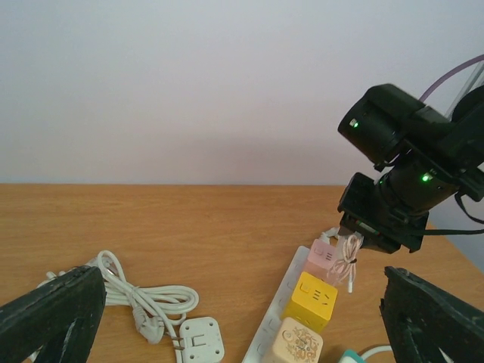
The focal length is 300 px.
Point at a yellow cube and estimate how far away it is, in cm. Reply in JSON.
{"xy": [310, 305], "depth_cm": 41.2}
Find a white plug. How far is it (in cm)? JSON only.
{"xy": [200, 338], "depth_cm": 41.5}
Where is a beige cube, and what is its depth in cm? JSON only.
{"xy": [296, 344], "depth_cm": 36.3}
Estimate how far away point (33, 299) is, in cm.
7.1
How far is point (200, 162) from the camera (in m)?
0.693
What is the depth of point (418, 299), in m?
0.073
